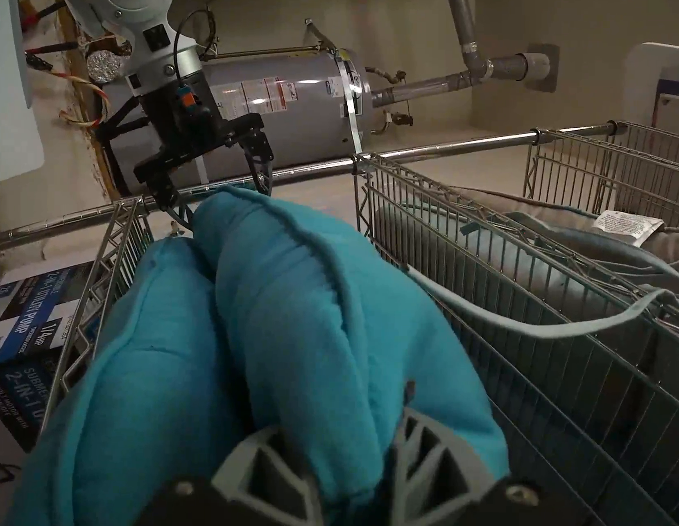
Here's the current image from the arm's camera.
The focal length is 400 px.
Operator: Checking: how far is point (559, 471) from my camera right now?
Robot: 36 cm.
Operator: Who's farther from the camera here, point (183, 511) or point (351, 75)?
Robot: Point (351, 75).
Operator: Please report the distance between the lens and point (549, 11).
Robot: 224 cm.
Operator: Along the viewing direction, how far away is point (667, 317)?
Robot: 23 cm.
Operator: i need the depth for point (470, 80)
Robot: 241 cm.
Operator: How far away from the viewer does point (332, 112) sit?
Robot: 223 cm.
